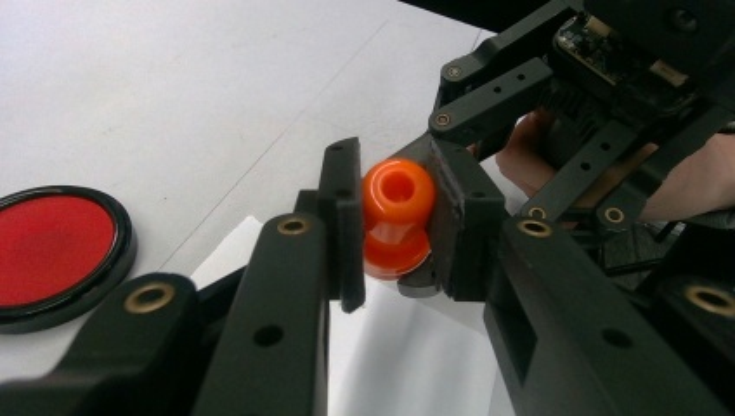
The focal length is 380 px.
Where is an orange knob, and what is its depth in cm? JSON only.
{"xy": [399, 193], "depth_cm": 9.5}
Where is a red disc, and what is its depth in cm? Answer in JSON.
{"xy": [58, 229], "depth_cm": 16.7}
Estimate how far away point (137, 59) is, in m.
0.27
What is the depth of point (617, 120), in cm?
12.4
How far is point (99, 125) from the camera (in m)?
0.23
